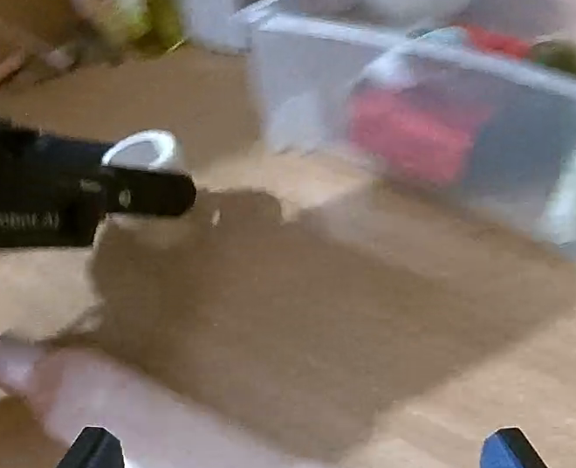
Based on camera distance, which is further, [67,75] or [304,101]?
[67,75]

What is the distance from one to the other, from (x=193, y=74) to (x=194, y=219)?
0.17 metres

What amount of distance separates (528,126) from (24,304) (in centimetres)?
21.8

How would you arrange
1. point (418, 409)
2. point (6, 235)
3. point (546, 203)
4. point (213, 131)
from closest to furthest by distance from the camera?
1. point (6, 235)
2. point (418, 409)
3. point (546, 203)
4. point (213, 131)

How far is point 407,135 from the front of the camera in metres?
0.22

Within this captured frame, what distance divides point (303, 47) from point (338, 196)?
0.226 ft

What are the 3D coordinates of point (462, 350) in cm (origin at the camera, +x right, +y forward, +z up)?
(5.9, 17.2, -3.8)

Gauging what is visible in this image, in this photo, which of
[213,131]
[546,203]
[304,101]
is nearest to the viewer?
[546,203]

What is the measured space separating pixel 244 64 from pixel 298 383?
266 mm

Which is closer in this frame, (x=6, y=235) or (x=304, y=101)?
(x=6, y=235)

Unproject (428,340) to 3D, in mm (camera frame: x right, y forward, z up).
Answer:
(48, 178, -36)

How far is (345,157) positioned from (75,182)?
0.449 ft

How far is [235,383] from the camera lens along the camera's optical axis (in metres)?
0.17

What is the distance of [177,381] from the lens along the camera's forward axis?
179 millimetres

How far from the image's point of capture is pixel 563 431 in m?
0.14

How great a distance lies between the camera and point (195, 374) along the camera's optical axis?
180mm

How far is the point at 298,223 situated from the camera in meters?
0.23

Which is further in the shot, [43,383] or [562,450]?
[43,383]

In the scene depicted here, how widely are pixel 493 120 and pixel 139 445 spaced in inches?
6.40

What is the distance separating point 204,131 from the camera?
0.31m

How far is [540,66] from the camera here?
0.783 feet

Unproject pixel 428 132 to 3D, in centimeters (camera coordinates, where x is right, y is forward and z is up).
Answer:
(5.5, 20.7, 4.1)

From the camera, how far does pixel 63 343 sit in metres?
0.20
